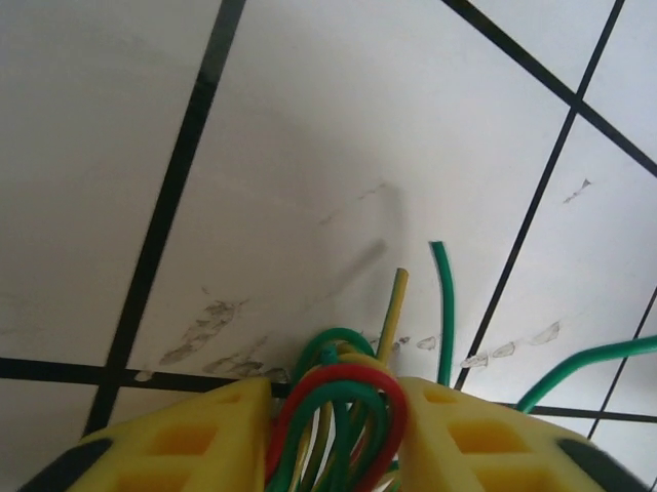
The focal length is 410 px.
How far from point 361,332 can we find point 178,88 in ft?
0.23

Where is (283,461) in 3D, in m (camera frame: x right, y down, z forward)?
(-0.009, 0.047, 0.088)

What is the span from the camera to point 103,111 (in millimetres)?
68

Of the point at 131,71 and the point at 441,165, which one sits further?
the point at 441,165

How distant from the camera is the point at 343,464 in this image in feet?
0.29

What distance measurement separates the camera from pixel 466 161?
0.11 metres

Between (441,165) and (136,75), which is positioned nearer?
(136,75)

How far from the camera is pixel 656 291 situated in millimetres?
173

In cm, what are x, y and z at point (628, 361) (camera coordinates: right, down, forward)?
(13.4, 5.0, 17.9)

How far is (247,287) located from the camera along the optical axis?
3.46 inches

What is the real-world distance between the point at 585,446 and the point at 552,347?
0.314 ft

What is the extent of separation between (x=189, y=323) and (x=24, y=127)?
45 mm

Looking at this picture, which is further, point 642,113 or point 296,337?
point 642,113

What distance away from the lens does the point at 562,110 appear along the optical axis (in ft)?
0.39

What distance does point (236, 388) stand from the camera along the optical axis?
8.4 cm

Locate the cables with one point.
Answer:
[339, 394]

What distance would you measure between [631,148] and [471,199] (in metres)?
0.07

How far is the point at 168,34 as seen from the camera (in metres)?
0.07
